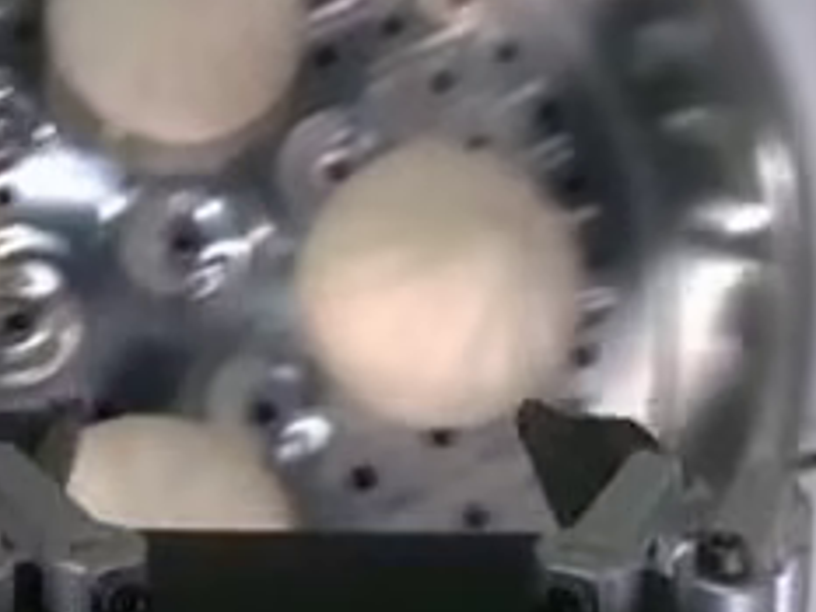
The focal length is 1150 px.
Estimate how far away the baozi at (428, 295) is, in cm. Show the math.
Real size ≈ 7.3 cm
Edge pixels: (327, 368), (552, 208)
Apparent size = √((552 - 327)² + (368 - 208)²) = 276 px
Distance from the camera = focal length · real size / apparent size = 1150 · 7.3 / 276 = 30.4 cm
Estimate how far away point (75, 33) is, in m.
0.326
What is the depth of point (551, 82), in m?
0.357
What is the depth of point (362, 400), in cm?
31.2
